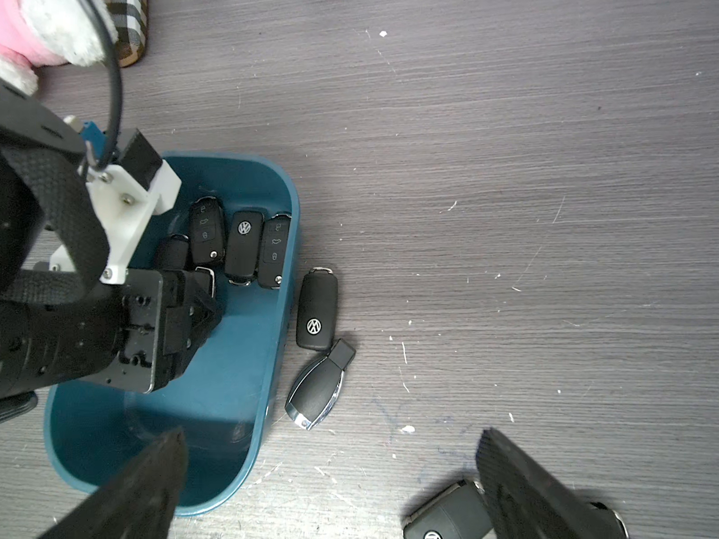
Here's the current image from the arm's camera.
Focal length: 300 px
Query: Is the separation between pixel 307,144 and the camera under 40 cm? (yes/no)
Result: Yes
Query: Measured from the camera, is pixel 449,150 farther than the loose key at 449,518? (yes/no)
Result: Yes
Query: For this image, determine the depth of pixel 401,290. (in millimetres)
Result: 276 mm or so.
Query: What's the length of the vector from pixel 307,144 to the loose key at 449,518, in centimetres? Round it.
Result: roughly 33 cm
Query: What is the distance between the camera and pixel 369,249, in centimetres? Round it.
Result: Its depth is about 29 cm.
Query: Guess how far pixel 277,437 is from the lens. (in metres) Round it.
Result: That's 0.25 m.
